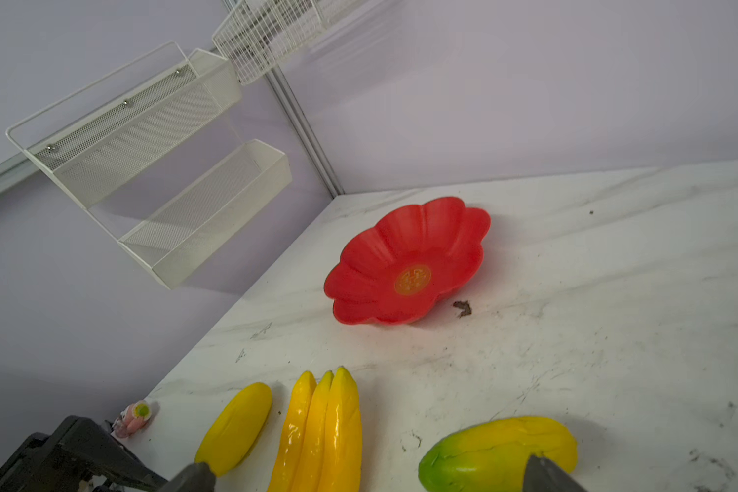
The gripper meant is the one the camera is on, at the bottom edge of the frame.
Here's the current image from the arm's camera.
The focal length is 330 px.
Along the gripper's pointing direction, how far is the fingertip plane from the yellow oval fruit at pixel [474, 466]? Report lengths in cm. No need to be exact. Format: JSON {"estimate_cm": 10}
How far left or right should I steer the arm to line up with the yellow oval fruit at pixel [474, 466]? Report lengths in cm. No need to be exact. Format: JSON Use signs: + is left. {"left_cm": -8}
